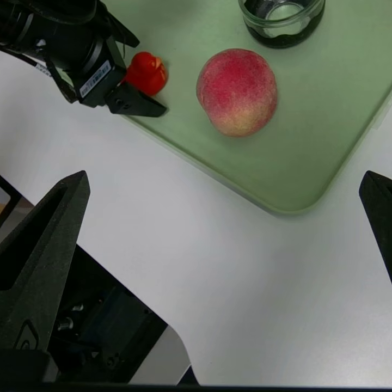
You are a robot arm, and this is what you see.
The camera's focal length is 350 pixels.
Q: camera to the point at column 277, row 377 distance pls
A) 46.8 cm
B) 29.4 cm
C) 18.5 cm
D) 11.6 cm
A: B
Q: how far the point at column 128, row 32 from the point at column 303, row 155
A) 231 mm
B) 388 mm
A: A
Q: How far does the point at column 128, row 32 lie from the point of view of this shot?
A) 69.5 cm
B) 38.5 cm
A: B
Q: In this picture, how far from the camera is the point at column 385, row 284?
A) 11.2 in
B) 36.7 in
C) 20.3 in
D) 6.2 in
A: A
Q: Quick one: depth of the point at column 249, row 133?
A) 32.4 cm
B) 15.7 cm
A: A
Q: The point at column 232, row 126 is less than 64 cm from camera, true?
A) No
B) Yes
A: B
